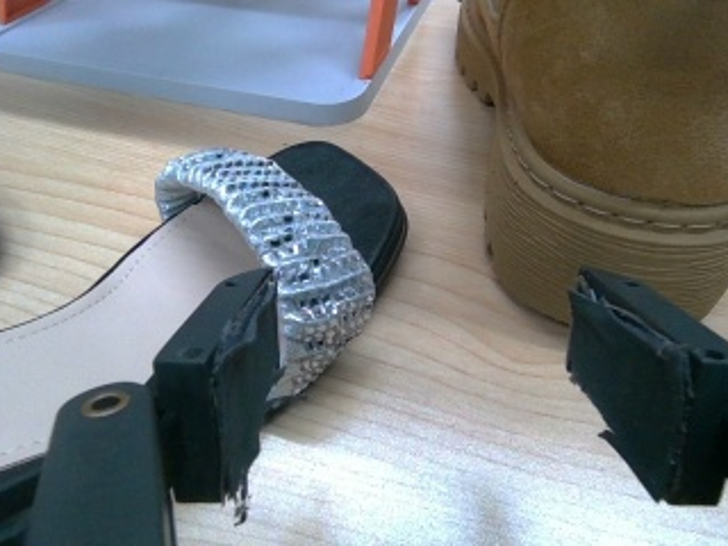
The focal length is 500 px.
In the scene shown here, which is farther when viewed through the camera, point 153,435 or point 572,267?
point 572,267

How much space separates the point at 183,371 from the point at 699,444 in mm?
72

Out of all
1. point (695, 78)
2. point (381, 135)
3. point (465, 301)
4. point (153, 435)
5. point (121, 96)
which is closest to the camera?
point (153, 435)

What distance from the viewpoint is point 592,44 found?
126 mm

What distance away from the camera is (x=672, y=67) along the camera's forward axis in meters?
0.118

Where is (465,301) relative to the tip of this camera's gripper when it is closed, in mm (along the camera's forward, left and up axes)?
(66, -24, -4)

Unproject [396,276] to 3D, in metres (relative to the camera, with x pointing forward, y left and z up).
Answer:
(0.186, -0.013, -0.001)

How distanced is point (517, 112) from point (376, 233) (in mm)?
64

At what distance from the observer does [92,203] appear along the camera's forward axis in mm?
215

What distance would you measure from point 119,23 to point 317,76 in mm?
148

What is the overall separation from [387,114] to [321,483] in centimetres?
18.9

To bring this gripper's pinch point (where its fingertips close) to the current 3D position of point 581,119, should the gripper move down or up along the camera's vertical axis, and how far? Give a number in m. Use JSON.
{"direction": "up", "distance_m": 0.049}

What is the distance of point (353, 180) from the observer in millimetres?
190

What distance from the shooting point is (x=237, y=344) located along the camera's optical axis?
74mm

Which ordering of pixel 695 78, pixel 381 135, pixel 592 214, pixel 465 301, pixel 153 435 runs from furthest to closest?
1. pixel 381 135
2. pixel 465 301
3. pixel 592 214
4. pixel 695 78
5. pixel 153 435

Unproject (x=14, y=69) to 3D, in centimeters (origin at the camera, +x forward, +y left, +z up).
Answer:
(29.2, 20.3, 11.8)

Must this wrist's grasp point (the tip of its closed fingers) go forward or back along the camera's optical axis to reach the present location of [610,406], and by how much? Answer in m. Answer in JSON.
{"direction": "back", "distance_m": 0.029}

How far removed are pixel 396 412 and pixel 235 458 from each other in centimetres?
8.4

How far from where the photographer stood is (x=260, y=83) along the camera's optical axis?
0.263 m

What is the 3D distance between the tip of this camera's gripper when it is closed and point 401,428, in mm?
53

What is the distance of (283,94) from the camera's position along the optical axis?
25.4cm

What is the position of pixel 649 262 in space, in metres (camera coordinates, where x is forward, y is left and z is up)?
(0.140, -0.083, 0.003)

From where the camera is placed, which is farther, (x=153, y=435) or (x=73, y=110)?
(x=73, y=110)

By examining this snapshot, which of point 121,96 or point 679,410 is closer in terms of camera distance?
point 679,410

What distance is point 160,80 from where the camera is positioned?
268 millimetres

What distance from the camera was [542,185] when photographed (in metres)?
0.150

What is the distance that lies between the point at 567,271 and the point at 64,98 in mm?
273
